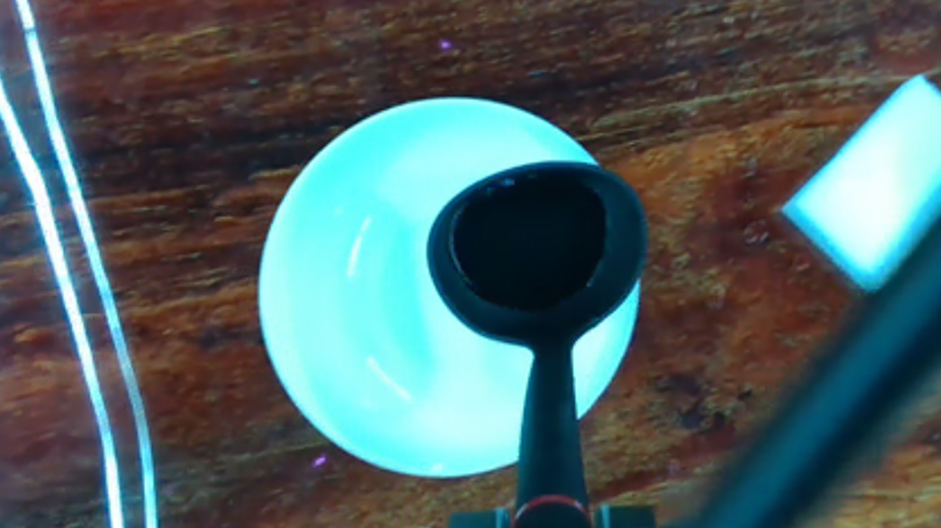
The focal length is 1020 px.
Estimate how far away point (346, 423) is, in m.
0.498
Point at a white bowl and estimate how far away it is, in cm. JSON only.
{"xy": [402, 384], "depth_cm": 55.5}
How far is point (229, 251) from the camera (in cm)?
57.2
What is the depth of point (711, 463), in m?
0.579
